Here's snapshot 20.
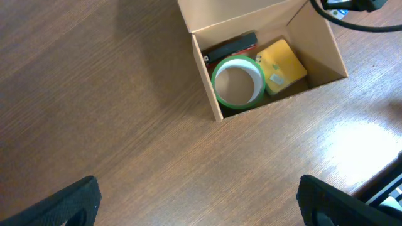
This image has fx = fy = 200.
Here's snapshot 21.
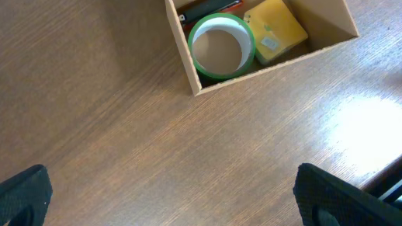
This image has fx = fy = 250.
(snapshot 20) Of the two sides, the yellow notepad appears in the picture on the right.
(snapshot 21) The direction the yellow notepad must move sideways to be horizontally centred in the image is left.
